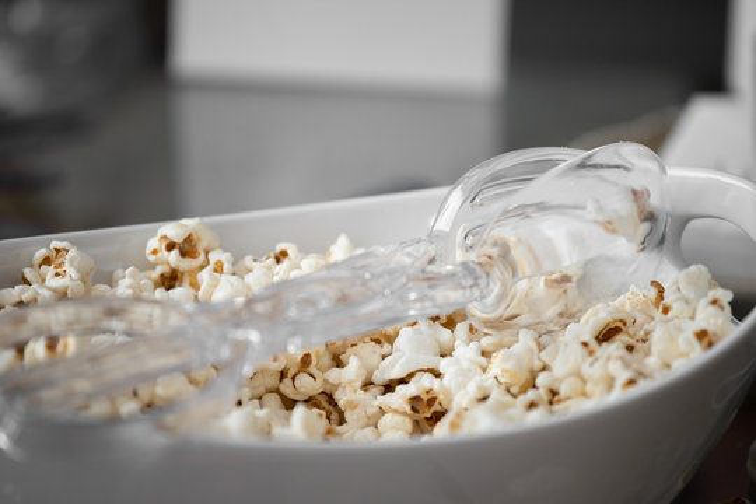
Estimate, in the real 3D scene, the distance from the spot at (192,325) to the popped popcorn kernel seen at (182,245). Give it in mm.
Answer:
118 millimetres
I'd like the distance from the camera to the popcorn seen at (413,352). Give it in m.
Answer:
0.507 metres
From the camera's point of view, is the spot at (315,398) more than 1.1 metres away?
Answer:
No
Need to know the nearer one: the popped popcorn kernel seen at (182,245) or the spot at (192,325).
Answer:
The spot at (192,325)
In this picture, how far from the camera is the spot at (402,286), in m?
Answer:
0.485 metres
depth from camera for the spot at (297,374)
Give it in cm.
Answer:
50.1 centimetres
